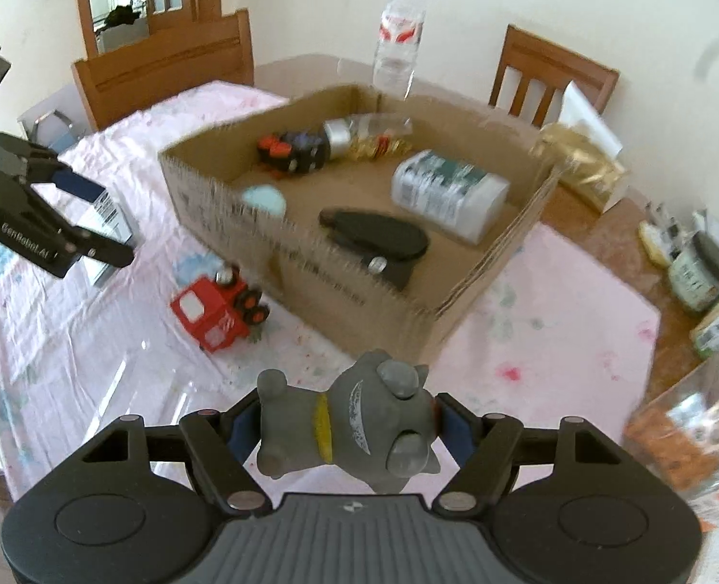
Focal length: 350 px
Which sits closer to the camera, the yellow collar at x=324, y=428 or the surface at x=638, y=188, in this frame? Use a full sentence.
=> Comparing the yellow collar at x=324, y=428 and the surface at x=638, y=188, the smaller distance from the camera belongs to the yellow collar at x=324, y=428.
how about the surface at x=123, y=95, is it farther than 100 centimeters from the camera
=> no
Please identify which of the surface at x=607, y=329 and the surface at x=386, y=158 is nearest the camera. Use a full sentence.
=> Measured from the camera, the closer of the surface at x=607, y=329 and the surface at x=386, y=158 is the surface at x=607, y=329.
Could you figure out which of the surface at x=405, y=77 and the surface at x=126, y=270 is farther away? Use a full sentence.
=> In this photo, of the surface at x=405, y=77 and the surface at x=126, y=270, the more distant one is the surface at x=405, y=77.
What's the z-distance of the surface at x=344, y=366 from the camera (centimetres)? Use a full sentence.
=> The distance from the camera to the surface at x=344, y=366 is 22.1 centimeters.
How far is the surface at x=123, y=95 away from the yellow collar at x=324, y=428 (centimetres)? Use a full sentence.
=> Going straight from the surface at x=123, y=95 to the yellow collar at x=324, y=428 covers 72.7 centimeters.
